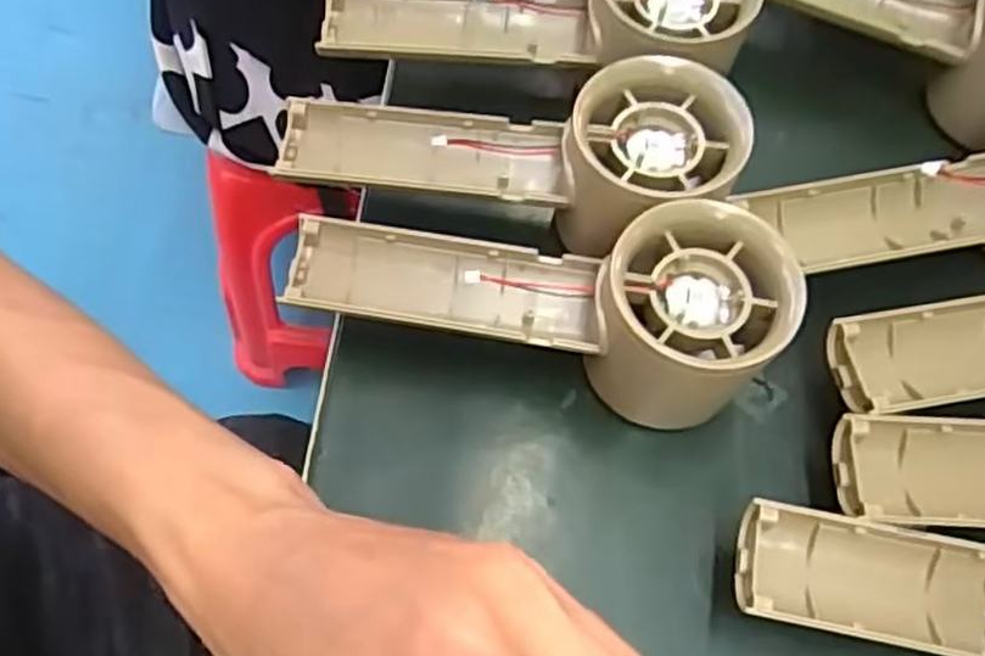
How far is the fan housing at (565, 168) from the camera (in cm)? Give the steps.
Edge pixels: (282, 177), (751, 113)
True span ≈ 16.5 cm
Span in the image = √((751 - 282)² + (177 - 113)²) = 473 px
Focal length ≈ 840 px
Distance from the camera = focal length · true span / span in the image = 840 · 16.5 / 473 = 29.3 cm
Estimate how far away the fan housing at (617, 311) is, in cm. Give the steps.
Edge pixels: (285, 302), (804, 278)
True span ≈ 17.4 cm
Span in the image = √((804 - 285)² + (302 - 278)²) = 520 px
Distance from the camera = focal length · true span / span in the image = 840 · 17.4 / 520 = 28.1 cm
